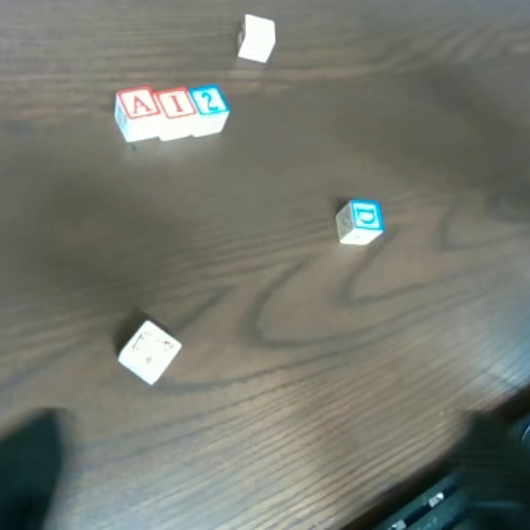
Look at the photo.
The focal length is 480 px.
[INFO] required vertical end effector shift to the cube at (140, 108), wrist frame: up: 15 mm
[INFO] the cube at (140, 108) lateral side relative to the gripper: left
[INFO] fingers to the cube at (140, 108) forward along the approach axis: 340 mm
